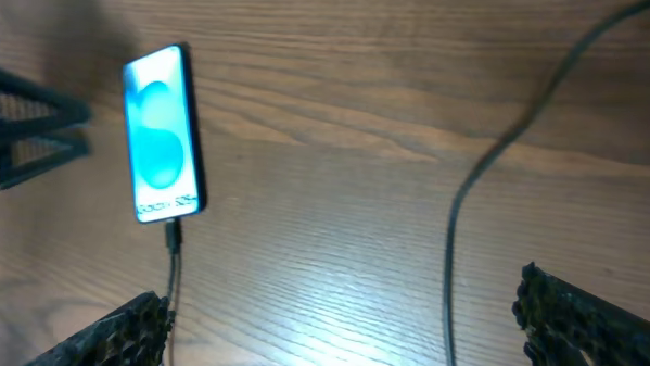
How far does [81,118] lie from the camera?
0.288 m

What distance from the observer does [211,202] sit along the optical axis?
307mm

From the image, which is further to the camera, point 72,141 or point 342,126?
point 72,141

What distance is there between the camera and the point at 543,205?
0.226m

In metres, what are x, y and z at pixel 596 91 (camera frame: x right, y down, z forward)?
(0.172, -0.058, 0.220)

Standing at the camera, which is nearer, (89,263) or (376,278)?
(376,278)

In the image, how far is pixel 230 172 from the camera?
302mm

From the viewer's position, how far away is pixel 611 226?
8.43 inches

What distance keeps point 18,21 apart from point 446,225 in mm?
507

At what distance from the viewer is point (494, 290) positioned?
0.765ft

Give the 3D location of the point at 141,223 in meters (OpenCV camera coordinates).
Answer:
(-0.167, 0.037, 0.321)

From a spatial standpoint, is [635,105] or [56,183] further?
[56,183]

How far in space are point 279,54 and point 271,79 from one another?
0.021m

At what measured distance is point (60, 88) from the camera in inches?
14.76

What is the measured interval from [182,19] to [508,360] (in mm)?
381

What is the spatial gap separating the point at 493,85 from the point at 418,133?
0.193ft

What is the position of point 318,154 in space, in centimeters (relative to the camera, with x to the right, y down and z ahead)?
(-0.5, -2.2, 27.7)

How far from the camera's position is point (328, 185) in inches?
10.77

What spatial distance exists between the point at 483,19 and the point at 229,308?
29.7 centimetres

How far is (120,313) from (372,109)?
22.1 cm

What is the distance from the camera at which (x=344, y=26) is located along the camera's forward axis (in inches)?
10.83

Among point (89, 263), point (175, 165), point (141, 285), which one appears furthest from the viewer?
point (89, 263)

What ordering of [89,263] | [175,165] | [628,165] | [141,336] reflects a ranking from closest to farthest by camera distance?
[141,336]
[628,165]
[175,165]
[89,263]
